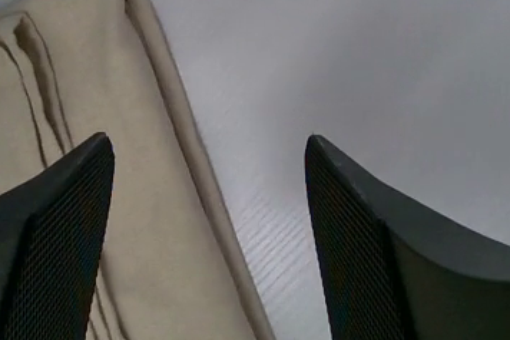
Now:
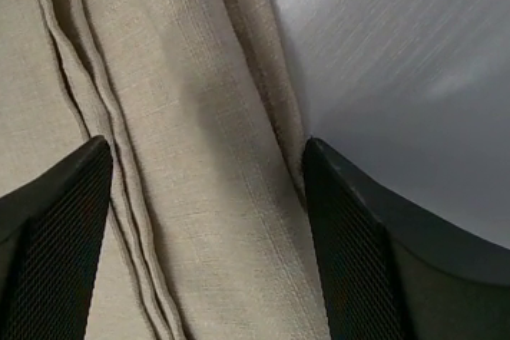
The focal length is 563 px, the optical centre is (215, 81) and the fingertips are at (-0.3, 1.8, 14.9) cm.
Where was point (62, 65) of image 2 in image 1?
[41, 145]
